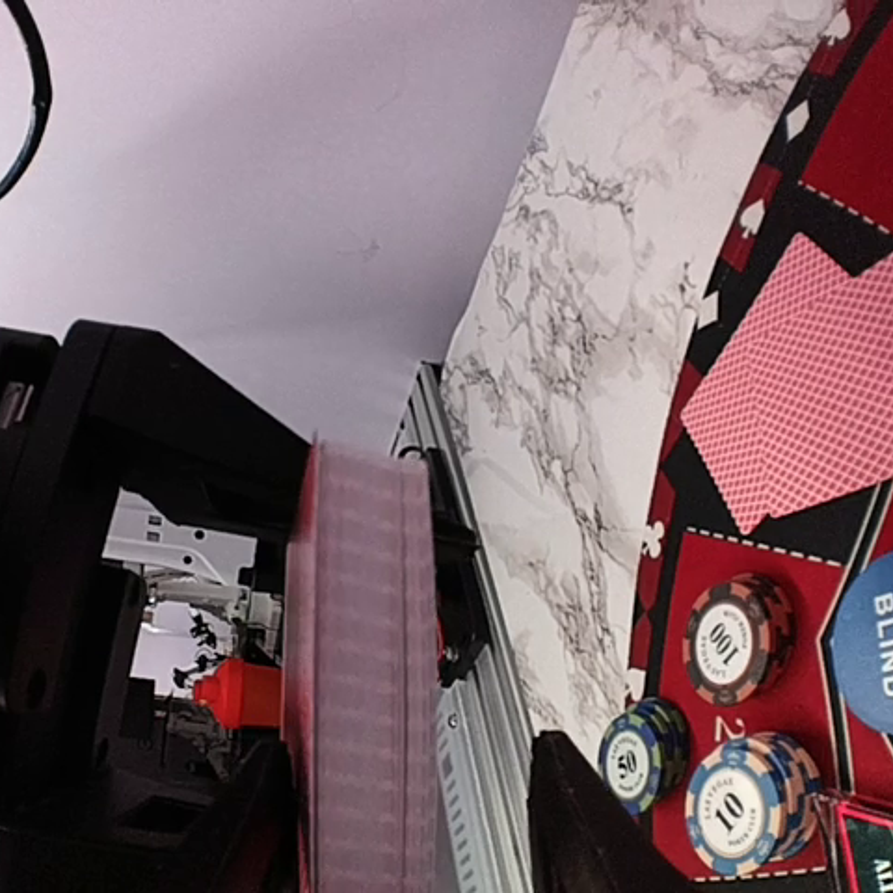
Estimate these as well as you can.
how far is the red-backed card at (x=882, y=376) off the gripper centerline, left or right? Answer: Laterally, the red-backed card at (x=882, y=376) lies away from the gripper tips by 13.6 cm right.
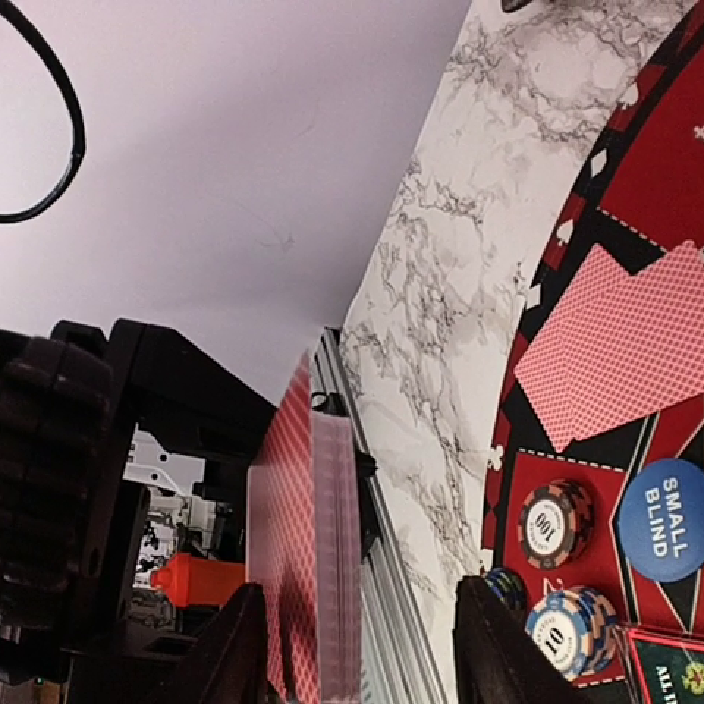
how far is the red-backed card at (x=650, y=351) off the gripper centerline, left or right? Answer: Laterally, the red-backed card at (x=650, y=351) lies away from the gripper tips by 12.5 cm right.
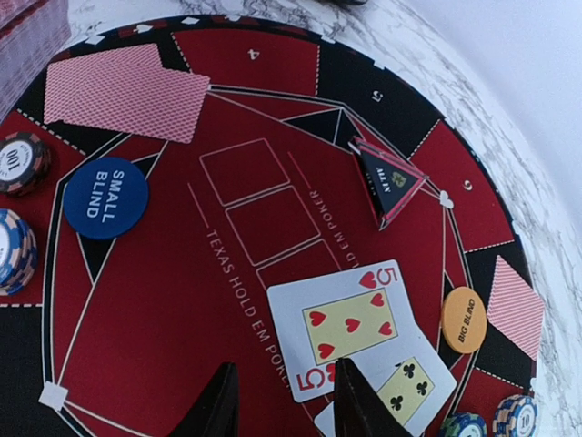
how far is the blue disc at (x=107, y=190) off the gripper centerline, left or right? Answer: Laterally, the blue disc at (x=107, y=190) lies away from the gripper tips by 9.4 cm left.
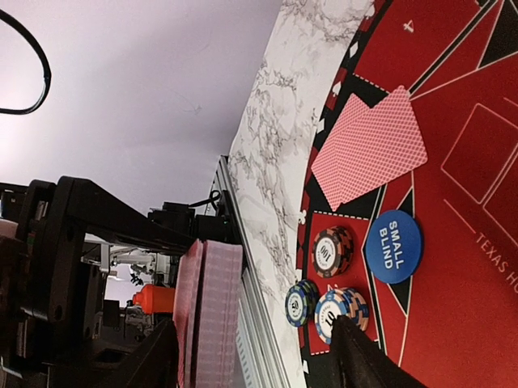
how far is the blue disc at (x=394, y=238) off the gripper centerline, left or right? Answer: Laterally, the blue disc at (x=394, y=238) lies away from the gripper tips by 9.2 cm right.
